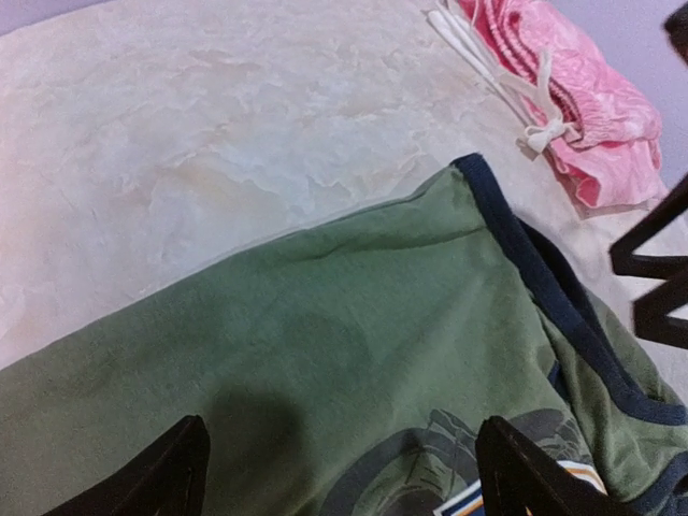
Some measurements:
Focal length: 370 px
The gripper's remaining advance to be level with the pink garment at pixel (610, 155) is 0.208 m.
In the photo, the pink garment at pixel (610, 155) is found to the right of the gripper.
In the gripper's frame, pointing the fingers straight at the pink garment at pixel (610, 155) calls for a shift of 0.237 m right and 0.058 m up.
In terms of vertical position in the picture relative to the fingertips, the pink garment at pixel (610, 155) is further up.
